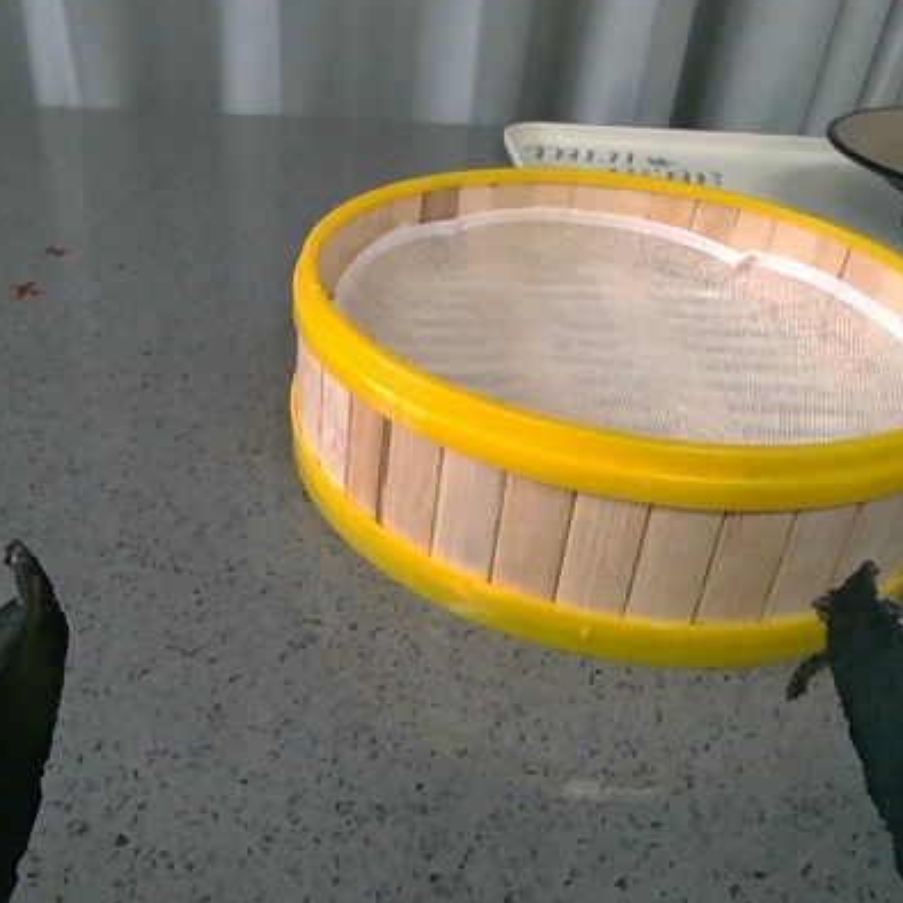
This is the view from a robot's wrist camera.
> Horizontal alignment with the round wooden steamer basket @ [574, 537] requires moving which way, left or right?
right
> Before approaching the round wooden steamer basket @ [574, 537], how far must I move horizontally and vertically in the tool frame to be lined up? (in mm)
45 to the right and 67 down
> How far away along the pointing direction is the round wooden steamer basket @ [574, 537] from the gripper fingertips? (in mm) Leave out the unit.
102
